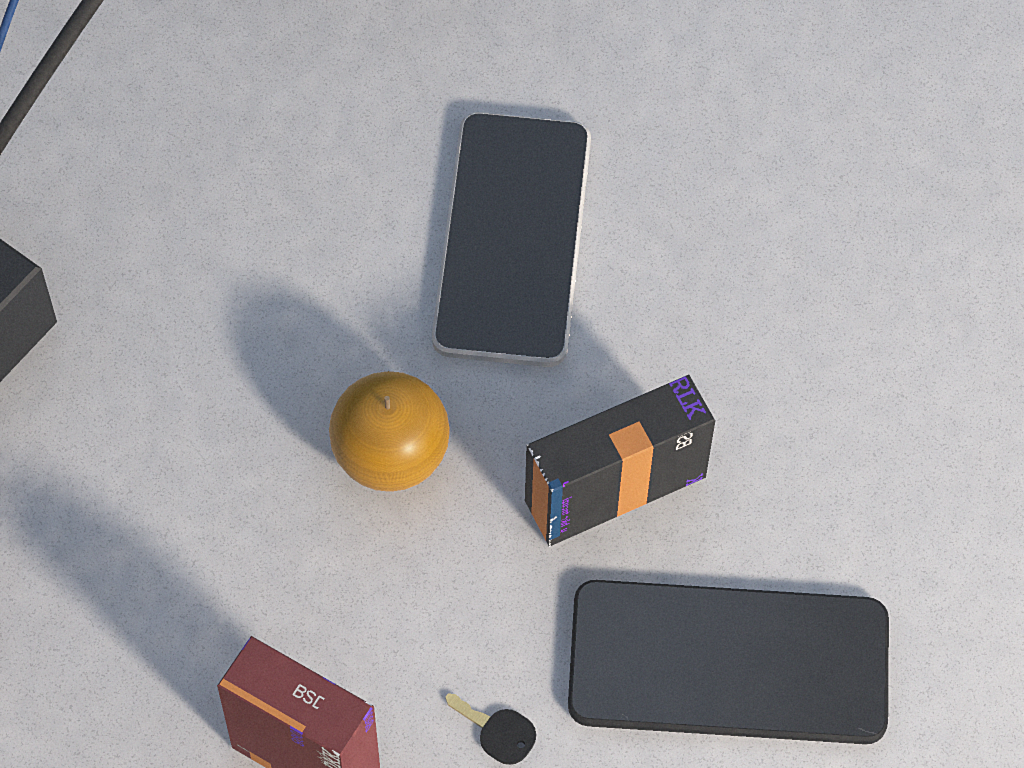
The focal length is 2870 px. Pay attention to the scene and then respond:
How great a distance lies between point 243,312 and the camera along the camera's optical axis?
1.489m

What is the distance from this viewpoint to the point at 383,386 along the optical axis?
4.628 feet

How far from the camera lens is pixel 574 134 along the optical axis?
1.528m

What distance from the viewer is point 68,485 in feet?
4.738

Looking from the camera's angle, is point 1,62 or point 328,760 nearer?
point 328,760

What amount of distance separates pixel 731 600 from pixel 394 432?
185 millimetres

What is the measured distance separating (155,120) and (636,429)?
33.8 centimetres

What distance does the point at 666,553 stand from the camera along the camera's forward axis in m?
1.430

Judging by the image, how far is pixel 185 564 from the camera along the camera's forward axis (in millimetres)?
1425

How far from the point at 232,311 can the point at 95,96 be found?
6.02 inches

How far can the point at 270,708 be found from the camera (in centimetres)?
130.0

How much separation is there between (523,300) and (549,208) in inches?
2.23

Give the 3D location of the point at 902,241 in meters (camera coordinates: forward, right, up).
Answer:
(1.511, 0.206, 0.075)

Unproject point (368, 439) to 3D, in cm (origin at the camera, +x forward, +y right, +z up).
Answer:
(140.1, -7.0, -2.7)

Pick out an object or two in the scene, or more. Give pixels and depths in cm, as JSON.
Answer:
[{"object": "phone", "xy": [729, 662], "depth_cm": 139.6}, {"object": "key", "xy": [499, 731], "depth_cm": 138.5}]

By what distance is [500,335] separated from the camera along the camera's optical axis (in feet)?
4.838

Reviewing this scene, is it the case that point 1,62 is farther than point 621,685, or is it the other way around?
point 1,62

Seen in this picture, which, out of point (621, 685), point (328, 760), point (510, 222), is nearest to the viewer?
point (328, 760)
